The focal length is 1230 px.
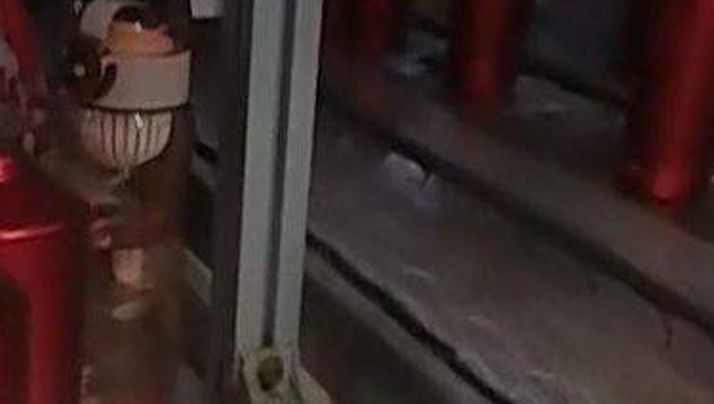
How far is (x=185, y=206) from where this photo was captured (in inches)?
31.42

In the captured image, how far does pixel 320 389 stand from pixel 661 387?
0.219m

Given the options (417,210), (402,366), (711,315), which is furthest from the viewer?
(417,210)

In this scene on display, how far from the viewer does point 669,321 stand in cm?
88.6

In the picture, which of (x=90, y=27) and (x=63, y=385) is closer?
(x=63, y=385)

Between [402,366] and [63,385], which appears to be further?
[402,366]

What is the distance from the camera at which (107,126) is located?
0.689 metres

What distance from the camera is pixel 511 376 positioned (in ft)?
2.596

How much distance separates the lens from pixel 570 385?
2.556 ft

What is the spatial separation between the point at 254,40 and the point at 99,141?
0.342ft

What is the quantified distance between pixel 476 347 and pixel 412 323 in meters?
0.079

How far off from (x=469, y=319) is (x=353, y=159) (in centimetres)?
32.0

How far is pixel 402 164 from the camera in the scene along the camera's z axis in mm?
1191

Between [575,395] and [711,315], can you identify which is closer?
[575,395]

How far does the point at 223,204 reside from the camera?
2.595 feet

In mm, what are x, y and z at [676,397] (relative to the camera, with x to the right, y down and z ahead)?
(197, 121, 778)

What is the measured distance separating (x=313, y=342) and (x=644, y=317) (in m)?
0.247

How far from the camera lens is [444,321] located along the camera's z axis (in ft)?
2.876

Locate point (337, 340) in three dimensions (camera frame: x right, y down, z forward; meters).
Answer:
(-0.013, 0.090, 0.805)

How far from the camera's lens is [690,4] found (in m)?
1.184

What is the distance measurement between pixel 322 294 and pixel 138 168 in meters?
0.151

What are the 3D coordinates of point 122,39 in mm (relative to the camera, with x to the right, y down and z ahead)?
(-135, -94, 701)

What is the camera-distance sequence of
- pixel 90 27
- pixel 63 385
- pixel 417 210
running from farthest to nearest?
pixel 417 210, pixel 90 27, pixel 63 385
